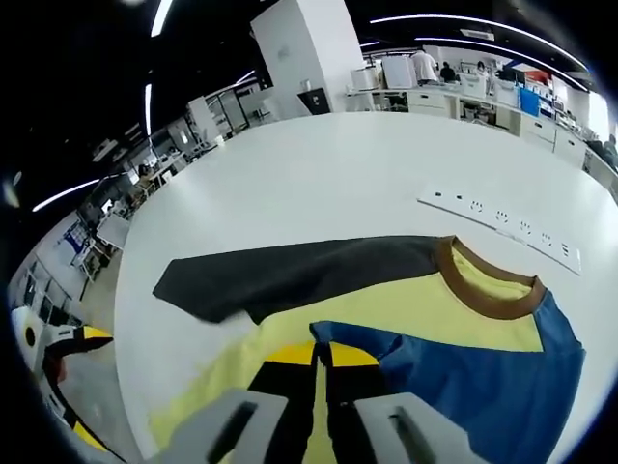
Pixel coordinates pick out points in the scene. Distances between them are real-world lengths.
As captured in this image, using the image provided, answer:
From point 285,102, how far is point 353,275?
185.1cm

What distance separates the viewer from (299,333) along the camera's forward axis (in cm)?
17.7

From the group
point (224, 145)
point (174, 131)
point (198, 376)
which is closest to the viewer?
point (198, 376)

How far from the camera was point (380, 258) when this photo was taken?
21.0 centimetres

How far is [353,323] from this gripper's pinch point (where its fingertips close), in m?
0.051

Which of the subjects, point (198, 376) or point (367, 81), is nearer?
point (198, 376)

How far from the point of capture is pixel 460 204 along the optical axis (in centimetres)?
23.8

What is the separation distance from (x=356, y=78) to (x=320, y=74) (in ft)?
1.538

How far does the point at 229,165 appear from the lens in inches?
27.11

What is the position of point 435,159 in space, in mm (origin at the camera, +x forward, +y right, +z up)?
(341, 241, 183)

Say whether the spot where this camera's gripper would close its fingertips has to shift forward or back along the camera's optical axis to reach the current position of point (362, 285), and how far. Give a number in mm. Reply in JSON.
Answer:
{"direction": "forward", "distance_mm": 69}

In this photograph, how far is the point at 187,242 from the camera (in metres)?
0.367

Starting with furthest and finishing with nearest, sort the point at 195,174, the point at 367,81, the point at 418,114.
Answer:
the point at 367,81 → the point at 195,174 → the point at 418,114

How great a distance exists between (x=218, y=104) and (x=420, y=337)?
23.089 feet

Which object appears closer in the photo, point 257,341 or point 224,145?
point 257,341

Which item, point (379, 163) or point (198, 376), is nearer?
point (198, 376)

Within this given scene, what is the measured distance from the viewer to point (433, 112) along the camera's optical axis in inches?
56.44

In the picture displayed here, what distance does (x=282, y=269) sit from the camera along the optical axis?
0.779 feet

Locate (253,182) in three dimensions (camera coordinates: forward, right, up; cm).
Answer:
(47.2, -16.5, 16.4)

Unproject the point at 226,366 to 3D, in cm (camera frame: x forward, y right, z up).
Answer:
(16.7, -9.5, -12.2)

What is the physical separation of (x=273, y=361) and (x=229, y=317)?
15.9 centimetres

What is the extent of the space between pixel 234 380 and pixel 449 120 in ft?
2.937

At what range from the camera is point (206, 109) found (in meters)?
4.161

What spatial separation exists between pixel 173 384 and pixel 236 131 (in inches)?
269.89

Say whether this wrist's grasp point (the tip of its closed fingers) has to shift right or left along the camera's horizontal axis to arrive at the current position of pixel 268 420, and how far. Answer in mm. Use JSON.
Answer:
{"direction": "left", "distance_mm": 27}

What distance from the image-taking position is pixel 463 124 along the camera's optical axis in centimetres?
47.7

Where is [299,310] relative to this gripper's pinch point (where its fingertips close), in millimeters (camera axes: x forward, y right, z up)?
(66, -30, -7)
